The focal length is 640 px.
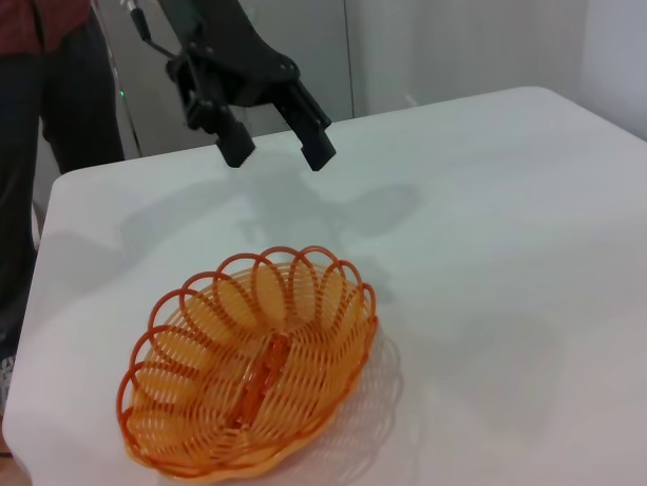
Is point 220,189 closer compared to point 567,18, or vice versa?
point 220,189

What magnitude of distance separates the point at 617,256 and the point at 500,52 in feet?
1.929

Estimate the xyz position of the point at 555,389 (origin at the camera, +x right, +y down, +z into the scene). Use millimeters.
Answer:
(146, 92, 404)

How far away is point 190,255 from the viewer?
55.8 centimetres

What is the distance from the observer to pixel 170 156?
2.407 feet

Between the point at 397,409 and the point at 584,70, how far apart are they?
1.932ft

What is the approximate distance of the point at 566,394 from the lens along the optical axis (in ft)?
1.312

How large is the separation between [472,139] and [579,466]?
1.437ft

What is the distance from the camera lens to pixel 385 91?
1674mm

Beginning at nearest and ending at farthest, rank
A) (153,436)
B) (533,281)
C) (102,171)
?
(153,436) < (533,281) < (102,171)

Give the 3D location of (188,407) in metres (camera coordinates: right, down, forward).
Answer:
(-0.083, 0.101, 0.397)

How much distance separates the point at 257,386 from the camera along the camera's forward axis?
0.404 meters

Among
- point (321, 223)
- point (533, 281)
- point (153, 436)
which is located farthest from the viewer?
point (321, 223)

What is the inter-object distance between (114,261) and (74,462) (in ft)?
0.700

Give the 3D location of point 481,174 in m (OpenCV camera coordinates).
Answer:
(0.161, -0.069, 0.649)

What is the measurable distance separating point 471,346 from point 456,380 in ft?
0.118

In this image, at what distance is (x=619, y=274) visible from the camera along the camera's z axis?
0.498 meters

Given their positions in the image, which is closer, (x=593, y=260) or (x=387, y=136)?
(x=593, y=260)

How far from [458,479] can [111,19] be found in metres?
1.674

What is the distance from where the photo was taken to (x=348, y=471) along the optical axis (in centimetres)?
36.1

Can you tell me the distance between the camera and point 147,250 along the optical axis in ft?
1.868

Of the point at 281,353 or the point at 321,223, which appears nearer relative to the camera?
the point at 281,353

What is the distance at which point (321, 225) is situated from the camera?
0.587 meters
